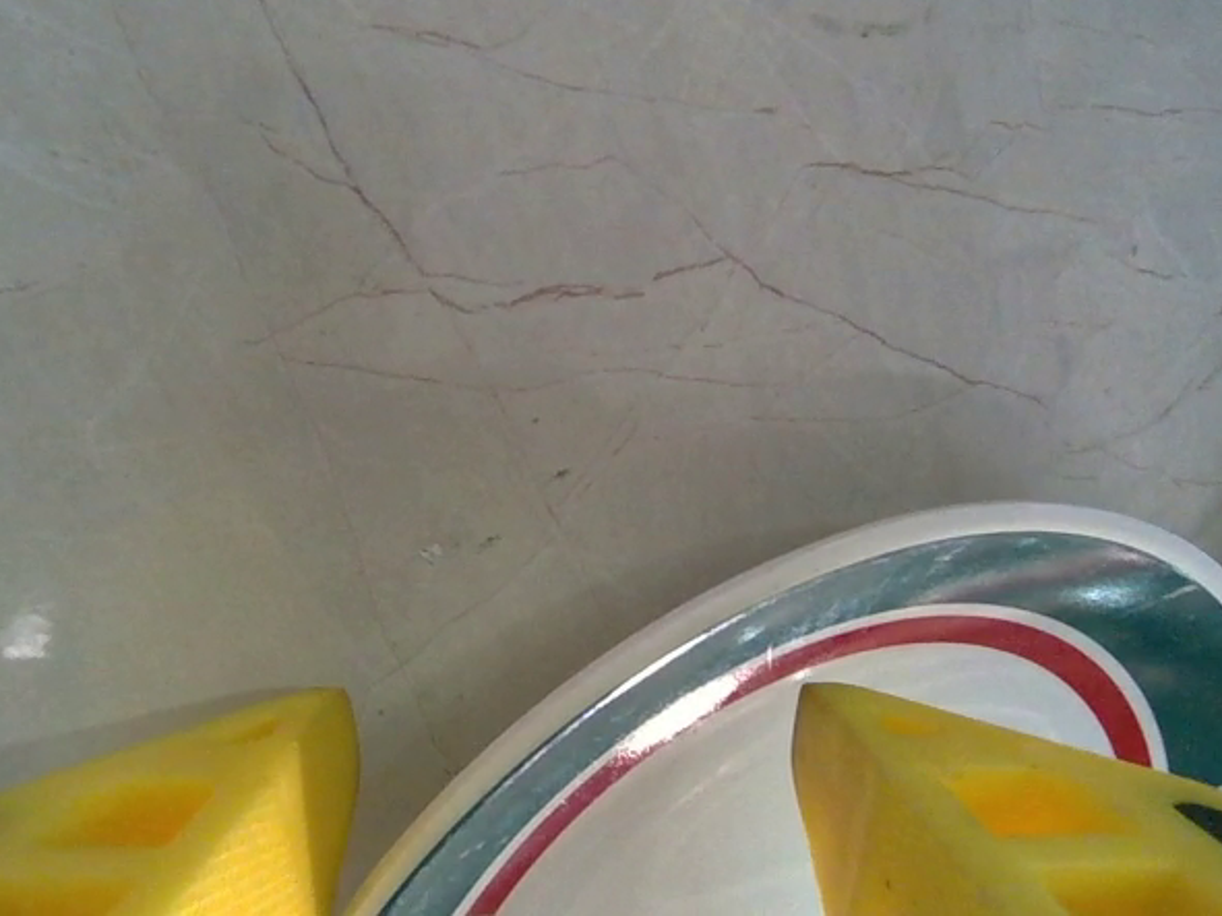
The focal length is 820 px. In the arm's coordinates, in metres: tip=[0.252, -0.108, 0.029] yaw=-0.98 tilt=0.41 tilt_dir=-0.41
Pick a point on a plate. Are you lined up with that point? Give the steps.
Plate: pixel (1067, 625)
Where the gripper would land: (574, 729)
Error right in the picture ≈ 0.077 m
Error up in the picture ≈ -0.001 m
Picture right, in the arm's axes = (cos(yaw), sin(yaw)) = (cos(-0.98), sin(-0.98)) = (0.557, -0.830)
Picture up, in the arm's axes = (-sin(yaw), cos(yaw)) = (0.830, 0.557)
Move = error right · picture right + error up · picture up = 0.077 · (0.557, -0.830) + (-0.001) · (0.830, 0.557) = (0.042, -0.064) m
Goal = tip + move = (0.252, -0.108) + (0.042, -0.064) = (0.294, -0.172) m
Length of the move = √(0.042² + (-0.064)²) = 0.077 m
Lined up (within 0.02 m)? 0.077 ≥ 0.02, so no
